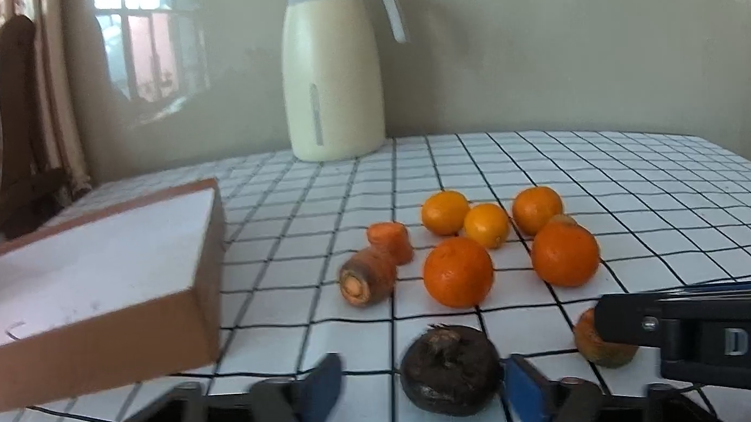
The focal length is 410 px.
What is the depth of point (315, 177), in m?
0.45
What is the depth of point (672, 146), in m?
0.53
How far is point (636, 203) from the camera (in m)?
0.34
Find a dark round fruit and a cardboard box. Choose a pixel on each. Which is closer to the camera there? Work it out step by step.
Dark round fruit: at (450, 368), depth ~ 15.2 cm
Cardboard box: at (110, 297), depth ~ 24.1 cm
Comparison: 15.2 < 24.1
Closer: dark round fruit
